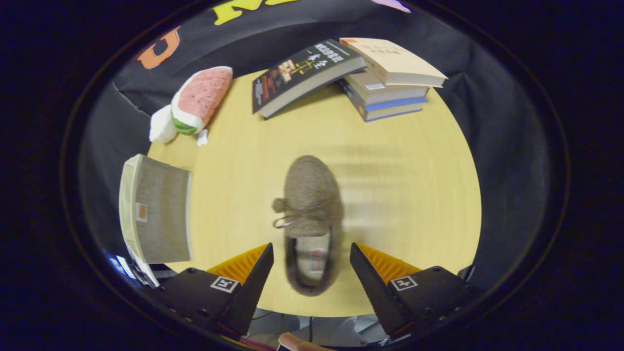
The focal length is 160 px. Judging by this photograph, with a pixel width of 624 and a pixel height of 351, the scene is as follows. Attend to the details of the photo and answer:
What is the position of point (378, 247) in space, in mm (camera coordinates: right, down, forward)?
(104, 133, 225)

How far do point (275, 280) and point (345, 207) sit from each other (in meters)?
0.206

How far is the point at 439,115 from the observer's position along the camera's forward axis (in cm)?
29.5

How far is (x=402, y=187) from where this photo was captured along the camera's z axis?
25.5 cm

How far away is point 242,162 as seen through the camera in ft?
1.009

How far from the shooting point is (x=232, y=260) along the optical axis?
9.5 centimetres

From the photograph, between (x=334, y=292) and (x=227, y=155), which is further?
(x=227, y=155)

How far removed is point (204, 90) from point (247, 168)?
0.323 meters

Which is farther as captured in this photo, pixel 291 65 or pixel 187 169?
pixel 187 169

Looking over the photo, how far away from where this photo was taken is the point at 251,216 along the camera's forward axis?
26.8 cm

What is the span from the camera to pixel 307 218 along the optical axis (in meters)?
0.182

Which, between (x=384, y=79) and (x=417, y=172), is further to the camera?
(x=417, y=172)

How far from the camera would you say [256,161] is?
11.95 inches

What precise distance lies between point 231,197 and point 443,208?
432 millimetres

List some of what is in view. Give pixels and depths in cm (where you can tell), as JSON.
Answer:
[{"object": "dark-covered book", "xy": [302, 73], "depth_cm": 25.2}, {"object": "watermelon slice", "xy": [197, 100], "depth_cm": 27.5}, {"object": "grey fabric storage box", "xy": [156, 211]}, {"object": "round wooden table", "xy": [399, 195], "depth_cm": 25.2}, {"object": "brown fuzzy slipper-style shoe", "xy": [310, 222], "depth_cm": 17.9}]

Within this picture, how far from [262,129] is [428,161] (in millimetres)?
375

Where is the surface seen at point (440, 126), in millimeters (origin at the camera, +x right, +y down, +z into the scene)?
(321, -152, 285)

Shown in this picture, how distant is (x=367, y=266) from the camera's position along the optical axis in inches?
3.77
